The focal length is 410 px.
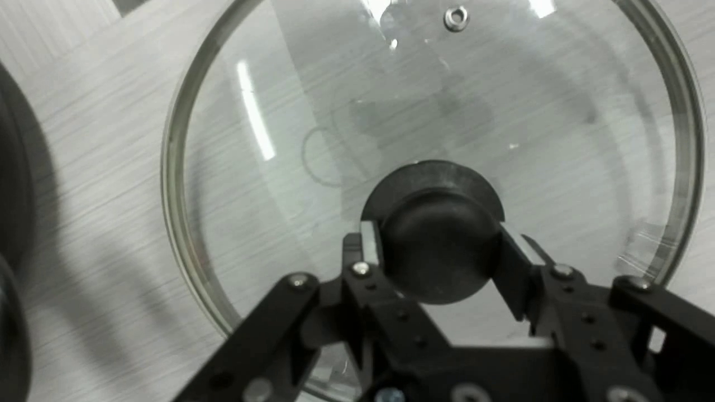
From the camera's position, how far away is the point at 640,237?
217 millimetres

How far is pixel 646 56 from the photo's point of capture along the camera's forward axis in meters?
0.20

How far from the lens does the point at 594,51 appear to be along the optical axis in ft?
0.65

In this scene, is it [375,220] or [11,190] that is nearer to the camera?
[375,220]

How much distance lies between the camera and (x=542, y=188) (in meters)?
0.22

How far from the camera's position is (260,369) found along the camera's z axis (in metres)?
0.09

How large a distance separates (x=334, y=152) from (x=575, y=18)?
5.29 inches

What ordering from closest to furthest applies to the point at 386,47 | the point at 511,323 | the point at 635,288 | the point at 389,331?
the point at 389,331 < the point at 635,288 < the point at 386,47 < the point at 511,323

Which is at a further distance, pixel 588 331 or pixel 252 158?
pixel 252 158

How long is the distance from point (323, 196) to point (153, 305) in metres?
0.13

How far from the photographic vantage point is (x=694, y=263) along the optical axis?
0.22 m

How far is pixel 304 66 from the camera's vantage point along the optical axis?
0.696 ft

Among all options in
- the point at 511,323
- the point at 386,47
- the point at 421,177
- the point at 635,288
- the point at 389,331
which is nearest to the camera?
the point at 389,331

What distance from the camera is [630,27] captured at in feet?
0.64

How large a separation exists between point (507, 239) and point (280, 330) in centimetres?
9.3

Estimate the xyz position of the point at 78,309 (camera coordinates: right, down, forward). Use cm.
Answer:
(-17.3, 6.6, 25.3)

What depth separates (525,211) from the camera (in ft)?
0.72

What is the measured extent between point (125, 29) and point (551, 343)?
0.24 m

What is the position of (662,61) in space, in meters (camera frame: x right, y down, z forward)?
(0.131, -0.061, 0.178)

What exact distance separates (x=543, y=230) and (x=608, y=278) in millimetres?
45

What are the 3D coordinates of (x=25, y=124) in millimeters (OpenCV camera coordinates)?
(-186, -44, 229)

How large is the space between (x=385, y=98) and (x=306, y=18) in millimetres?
57

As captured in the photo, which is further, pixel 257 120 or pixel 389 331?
pixel 257 120
